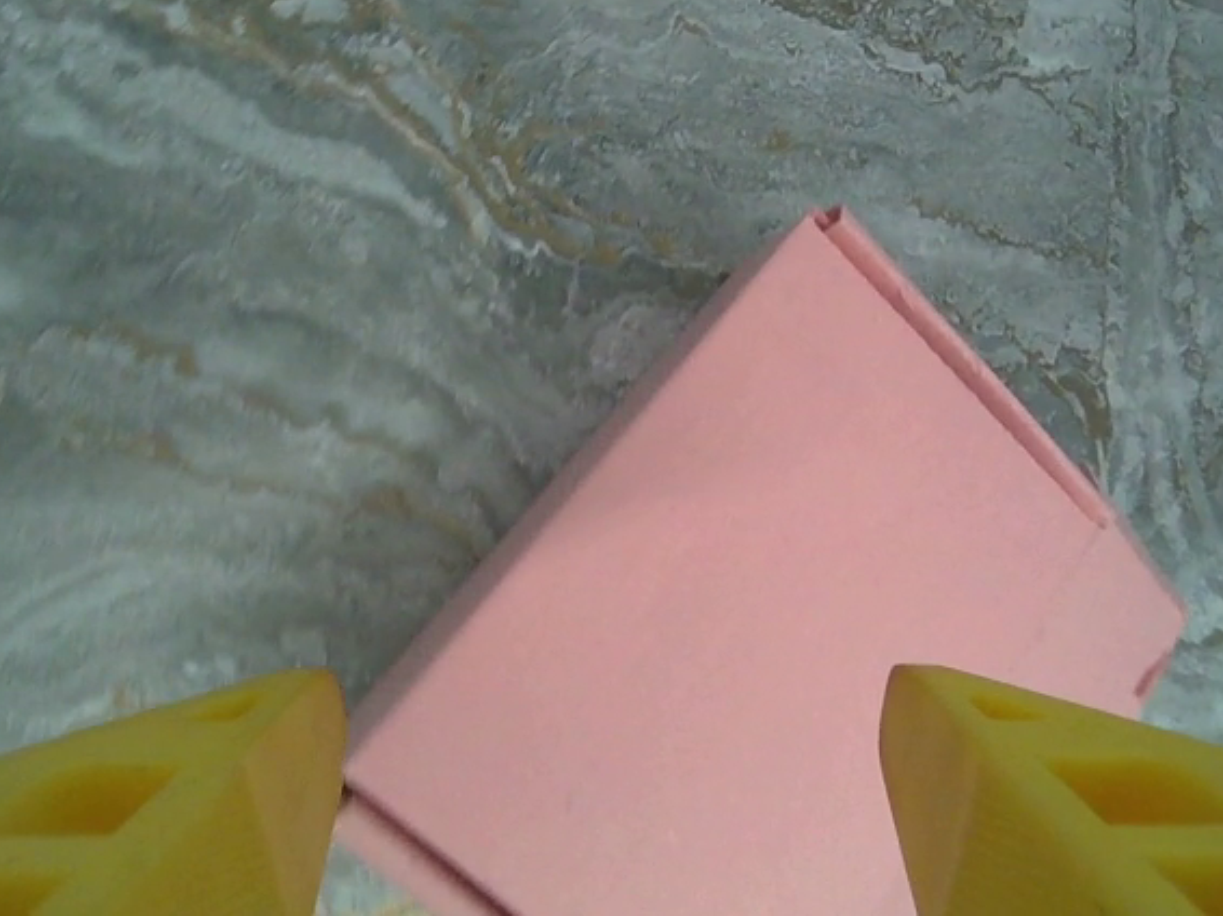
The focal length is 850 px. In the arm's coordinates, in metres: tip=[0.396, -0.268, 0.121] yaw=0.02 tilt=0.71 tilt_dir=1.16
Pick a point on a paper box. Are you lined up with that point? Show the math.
Paper box: at (634, 722)
Where the gripper would land if lowered vertically: (497, 661)
Gap right in the image ≈ 0.026 m
Gap up in the image ≈ -0.012 m
Image right, in the arm's axes = (cos(yaw), sin(yaw)) = (cos(0.02), sin(0.02)) = (1.000, 0.020)
Image up, in the arm's axes = (-sin(yaw), cos(yaw)) = (-0.020, 1.000)
Move = gap right × image right + gap up × image up = 0.026 × (1.000, 0.020) + (-0.012) × (-0.020, 1.000) = (0.026, -0.011) m
New position = tip + move = (0.396, -0.268) + (0.026, -0.011) = (0.422, -0.279) m
Length of the move = √(0.026² + (-0.011)²) = 0.028 m
Lined up (within 0.02 m)? 0.028 ≥ 0.02, so no
